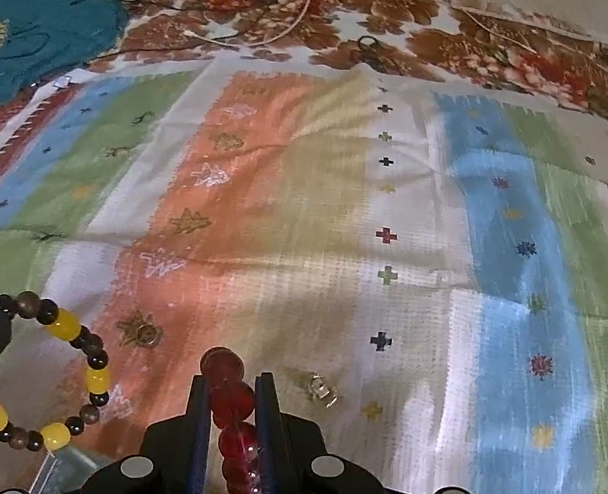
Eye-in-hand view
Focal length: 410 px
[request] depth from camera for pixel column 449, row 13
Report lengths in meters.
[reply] around 0.731 m
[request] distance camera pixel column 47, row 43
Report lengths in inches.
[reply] around 27.2 in
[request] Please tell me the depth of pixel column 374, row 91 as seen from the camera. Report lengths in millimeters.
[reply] around 553 mm
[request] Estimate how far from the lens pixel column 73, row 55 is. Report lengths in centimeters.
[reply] around 71.0 cm
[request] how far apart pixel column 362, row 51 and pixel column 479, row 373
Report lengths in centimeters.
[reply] around 59.4 cm
